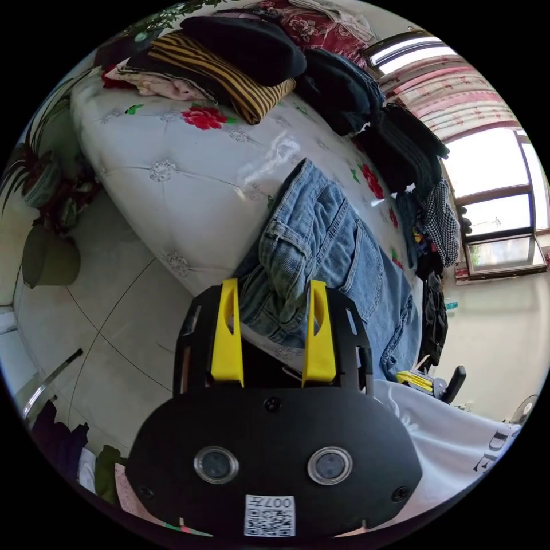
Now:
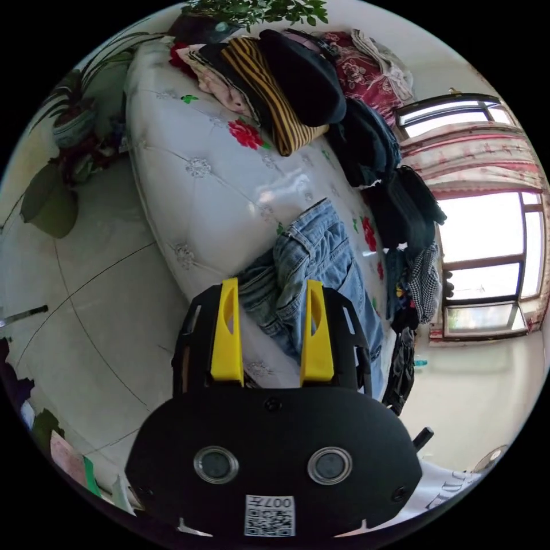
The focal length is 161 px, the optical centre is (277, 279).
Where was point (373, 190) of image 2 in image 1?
[364, 135]
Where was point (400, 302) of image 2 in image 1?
[421, 247]
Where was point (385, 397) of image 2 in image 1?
[422, 348]
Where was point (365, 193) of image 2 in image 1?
[357, 139]
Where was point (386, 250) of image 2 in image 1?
[394, 195]
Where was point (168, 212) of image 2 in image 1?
[149, 226]
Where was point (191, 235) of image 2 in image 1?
[177, 241]
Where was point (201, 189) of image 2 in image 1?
[172, 191]
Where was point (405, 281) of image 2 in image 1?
[421, 224]
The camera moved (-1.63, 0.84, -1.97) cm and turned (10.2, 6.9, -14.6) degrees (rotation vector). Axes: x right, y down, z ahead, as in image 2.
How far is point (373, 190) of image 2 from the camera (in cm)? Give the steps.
Match in image 1: (364, 135)
Lens distortion: too large to triangulate
Depth ≈ 56.2 cm
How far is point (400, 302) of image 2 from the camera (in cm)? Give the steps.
Match in image 1: (421, 247)
Lens distortion: too large to triangulate
Depth ≈ 59.5 cm
